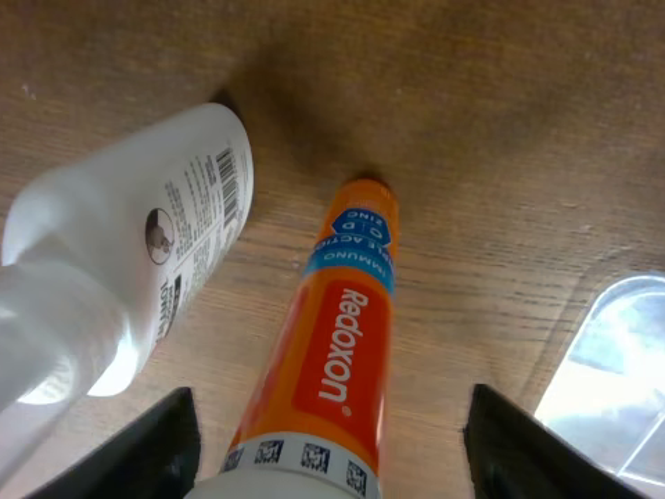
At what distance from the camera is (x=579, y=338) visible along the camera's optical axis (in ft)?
0.64

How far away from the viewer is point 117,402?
264mm

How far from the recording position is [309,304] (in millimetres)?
103

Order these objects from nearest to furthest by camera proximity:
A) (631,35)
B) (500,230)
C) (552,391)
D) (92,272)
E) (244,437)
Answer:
(244,437) → (92,272) → (631,35) → (500,230) → (552,391)

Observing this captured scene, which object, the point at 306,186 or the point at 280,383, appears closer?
the point at 280,383

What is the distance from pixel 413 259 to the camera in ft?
0.62

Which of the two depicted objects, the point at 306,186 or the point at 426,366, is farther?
the point at 426,366

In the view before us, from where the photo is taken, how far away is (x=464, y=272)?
0.621 ft

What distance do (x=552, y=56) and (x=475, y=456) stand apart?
0.423 ft

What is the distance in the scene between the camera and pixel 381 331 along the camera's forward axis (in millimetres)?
101

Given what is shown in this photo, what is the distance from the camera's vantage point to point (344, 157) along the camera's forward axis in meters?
0.17

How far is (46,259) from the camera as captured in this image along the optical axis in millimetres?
92

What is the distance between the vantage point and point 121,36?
0.550 ft

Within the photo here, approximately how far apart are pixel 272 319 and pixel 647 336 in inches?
6.52

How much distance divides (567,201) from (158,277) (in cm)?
14.6

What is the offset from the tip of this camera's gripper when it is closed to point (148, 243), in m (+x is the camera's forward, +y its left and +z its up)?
(0.010, 0.043, 0.035)

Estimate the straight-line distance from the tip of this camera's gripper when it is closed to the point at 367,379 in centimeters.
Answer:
1.4

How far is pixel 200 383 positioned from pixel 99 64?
162 mm

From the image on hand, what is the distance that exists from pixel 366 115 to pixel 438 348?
0.11 metres

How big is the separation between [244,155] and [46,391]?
105 mm

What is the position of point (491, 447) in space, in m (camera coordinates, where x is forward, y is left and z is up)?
(0.080, -0.028, -0.035)

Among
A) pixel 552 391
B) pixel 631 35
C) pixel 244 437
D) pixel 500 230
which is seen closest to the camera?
pixel 244 437

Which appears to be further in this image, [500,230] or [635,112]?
[500,230]

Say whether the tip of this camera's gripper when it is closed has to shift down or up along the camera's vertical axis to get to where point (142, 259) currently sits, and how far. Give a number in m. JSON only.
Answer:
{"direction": "up", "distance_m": 0.032}

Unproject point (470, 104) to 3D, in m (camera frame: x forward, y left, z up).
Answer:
(0.159, -0.049, 0.051)

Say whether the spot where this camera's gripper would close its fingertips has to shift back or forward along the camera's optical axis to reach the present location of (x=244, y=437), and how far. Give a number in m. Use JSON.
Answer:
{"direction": "back", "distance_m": 0.021}

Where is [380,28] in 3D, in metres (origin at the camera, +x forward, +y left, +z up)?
(0.153, -0.016, 0.075)
